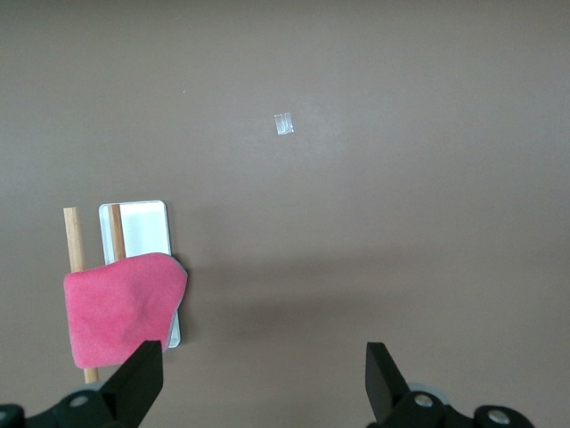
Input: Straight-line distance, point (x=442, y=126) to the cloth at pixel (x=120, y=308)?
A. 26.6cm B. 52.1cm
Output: B.
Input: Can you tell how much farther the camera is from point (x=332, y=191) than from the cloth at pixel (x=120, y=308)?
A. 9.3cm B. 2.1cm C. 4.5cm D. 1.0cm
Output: A.
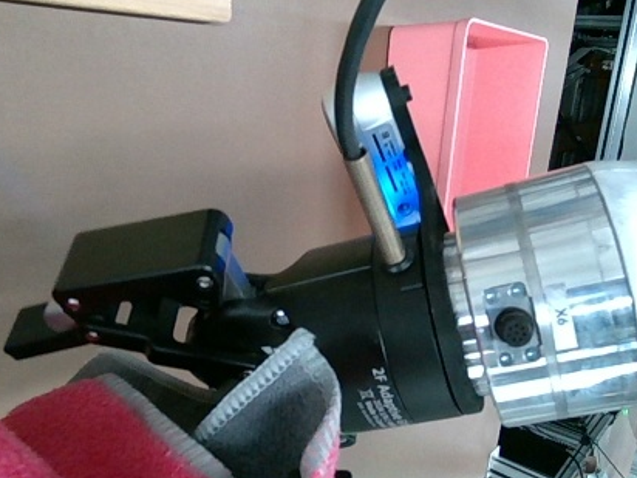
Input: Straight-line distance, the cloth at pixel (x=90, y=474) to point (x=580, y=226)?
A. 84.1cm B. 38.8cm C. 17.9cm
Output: C.
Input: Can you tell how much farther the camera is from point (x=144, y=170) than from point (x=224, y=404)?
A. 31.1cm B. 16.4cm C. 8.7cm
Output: A.
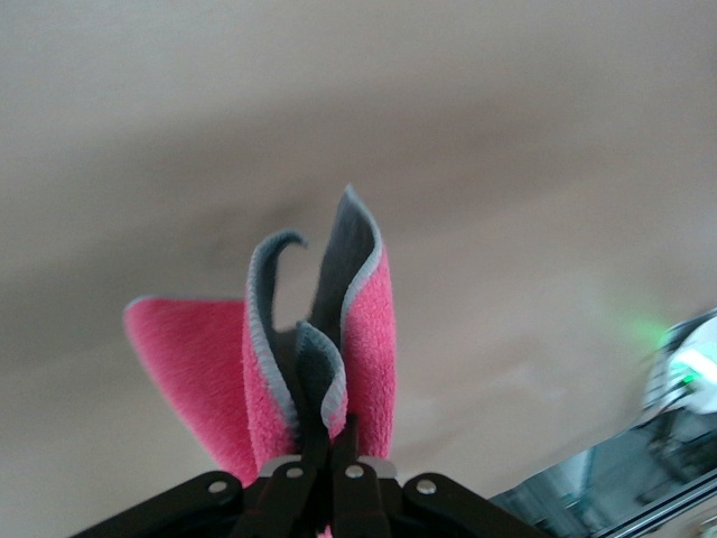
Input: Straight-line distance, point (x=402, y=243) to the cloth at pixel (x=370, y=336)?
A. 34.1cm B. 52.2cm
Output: A.
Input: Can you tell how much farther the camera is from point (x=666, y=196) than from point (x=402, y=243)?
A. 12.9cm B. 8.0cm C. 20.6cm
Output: A.
